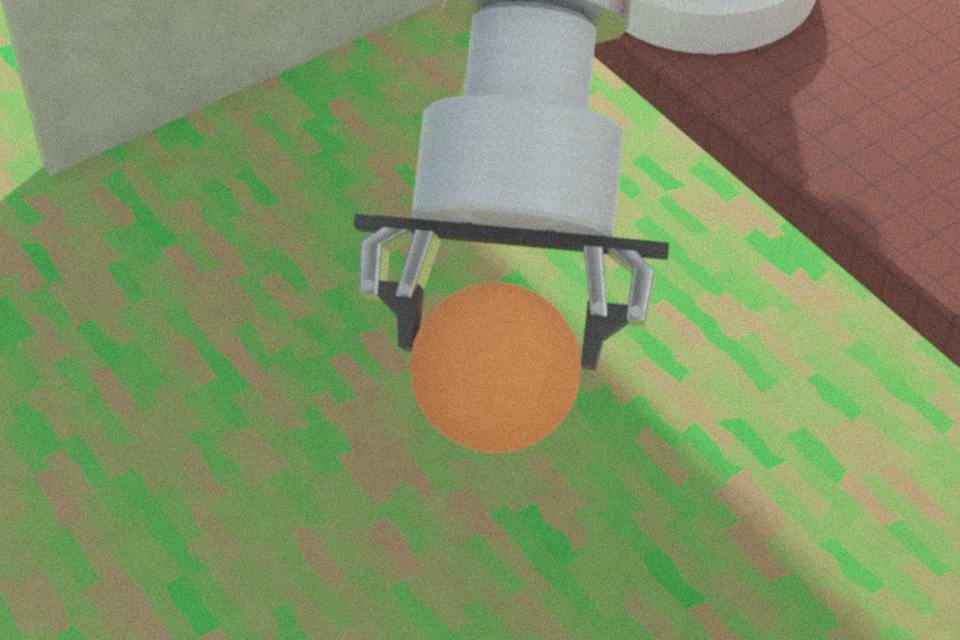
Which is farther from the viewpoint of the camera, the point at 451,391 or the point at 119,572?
the point at 119,572

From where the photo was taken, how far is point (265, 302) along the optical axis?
2.119m

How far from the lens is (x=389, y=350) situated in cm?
206.9

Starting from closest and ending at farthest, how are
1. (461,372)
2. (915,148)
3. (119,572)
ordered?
(461,372) → (915,148) → (119,572)

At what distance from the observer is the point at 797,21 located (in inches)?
39.41

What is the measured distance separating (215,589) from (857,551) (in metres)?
0.674

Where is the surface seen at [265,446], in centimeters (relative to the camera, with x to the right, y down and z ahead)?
(-23.7, 14.0, 197.6)

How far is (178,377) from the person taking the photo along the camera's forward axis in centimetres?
204.3

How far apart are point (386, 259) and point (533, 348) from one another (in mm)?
84

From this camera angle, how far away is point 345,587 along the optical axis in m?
1.853

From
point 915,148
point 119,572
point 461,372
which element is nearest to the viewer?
point 461,372

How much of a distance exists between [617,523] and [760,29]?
3.270ft

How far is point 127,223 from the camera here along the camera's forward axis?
2208 millimetres

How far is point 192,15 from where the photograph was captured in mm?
2241

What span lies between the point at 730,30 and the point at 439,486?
103.5cm

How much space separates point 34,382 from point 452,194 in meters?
1.431

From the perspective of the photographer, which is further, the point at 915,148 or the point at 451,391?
the point at 915,148

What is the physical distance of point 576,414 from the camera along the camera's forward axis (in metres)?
2.005

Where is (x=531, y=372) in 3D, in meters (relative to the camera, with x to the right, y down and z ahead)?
(0.020, 0.020, 0.692)

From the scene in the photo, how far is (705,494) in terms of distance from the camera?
193.1 cm

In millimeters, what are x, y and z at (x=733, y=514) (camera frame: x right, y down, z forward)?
(272, 208, 1914)

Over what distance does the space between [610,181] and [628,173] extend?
155.9 centimetres
